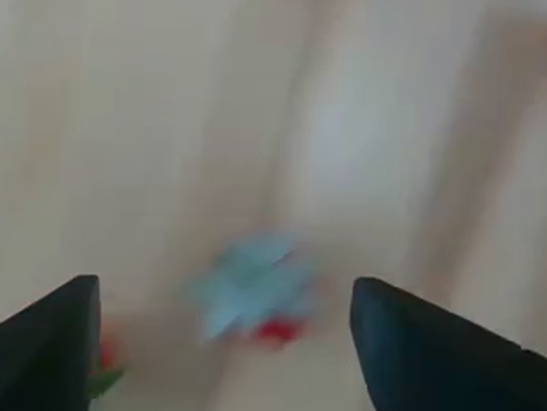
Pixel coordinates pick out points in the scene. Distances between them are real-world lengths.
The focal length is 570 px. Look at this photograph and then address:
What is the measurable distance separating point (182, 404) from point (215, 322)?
34 millimetres

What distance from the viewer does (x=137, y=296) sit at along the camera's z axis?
0.21 meters

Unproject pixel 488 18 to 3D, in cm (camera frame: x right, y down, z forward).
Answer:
(7.5, -6.6, 21.5)

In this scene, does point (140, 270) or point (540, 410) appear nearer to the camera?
point (540, 410)

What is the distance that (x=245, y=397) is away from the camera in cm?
21.4

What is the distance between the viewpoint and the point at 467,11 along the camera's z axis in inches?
8.44

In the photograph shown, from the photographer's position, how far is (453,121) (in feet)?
0.71

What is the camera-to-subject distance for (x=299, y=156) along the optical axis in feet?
0.69

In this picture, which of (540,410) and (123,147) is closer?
(540,410)

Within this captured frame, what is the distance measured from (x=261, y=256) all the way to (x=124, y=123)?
0.07m

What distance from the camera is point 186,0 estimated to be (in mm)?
204

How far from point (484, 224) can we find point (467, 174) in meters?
0.02

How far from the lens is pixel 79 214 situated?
204mm

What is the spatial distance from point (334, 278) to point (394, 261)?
22 millimetres

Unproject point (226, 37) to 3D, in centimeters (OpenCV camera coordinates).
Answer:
(-1.8, -6.1, 20.7)

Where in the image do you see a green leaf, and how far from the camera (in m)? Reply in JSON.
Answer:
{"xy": [250, 296], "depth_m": 0.209}

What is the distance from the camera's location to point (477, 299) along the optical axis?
0.22m
